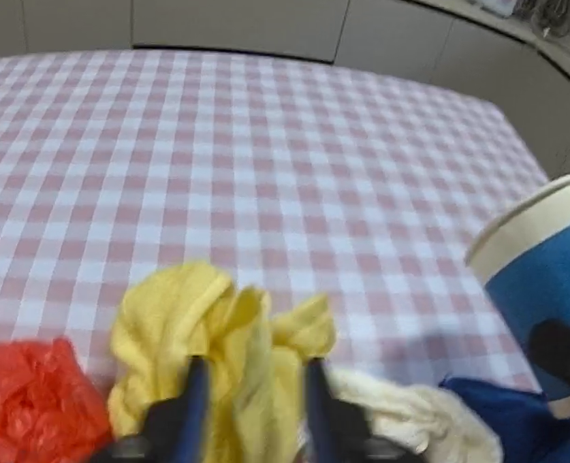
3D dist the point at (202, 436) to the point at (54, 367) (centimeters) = 7.6
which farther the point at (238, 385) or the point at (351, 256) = point at (351, 256)
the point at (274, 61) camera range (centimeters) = 42.9
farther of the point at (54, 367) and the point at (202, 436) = point at (54, 367)
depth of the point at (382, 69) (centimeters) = 160.0
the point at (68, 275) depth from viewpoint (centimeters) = 20.4
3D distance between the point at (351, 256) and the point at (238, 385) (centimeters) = 13.7
